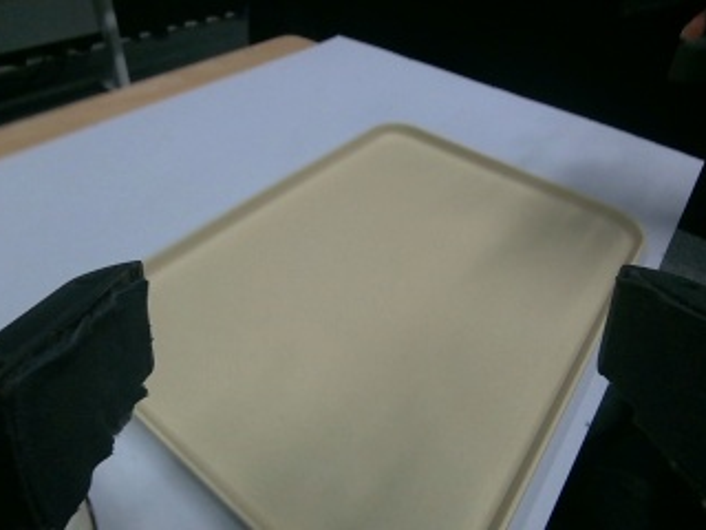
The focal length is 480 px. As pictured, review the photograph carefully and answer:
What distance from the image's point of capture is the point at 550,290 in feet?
1.167

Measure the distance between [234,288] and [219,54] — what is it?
2222 millimetres

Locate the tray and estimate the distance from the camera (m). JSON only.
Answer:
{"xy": [393, 288], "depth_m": 0.341}

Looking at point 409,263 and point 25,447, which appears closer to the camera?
point 25,447

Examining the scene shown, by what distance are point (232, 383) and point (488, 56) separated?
100.5 cm

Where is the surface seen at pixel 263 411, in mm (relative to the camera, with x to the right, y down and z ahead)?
(-49, 81, 261)

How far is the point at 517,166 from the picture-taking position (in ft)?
1.496

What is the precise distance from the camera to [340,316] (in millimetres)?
316

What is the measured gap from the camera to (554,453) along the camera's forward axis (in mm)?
263

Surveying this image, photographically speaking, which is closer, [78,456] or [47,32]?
[78,456]

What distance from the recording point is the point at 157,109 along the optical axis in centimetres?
50.7

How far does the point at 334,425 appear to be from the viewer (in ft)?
0.851

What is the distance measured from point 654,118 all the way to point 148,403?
0.995 meters

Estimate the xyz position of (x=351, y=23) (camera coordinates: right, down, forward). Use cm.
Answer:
(-0.4, -63.8, 126.2)

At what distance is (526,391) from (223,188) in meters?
0.285

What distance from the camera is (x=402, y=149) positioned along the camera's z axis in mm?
485

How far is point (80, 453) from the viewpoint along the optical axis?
0.068 metres

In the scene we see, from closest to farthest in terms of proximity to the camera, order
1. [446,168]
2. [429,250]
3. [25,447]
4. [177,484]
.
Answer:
[25,447] → [177,484] → [429,250] → [446,168]
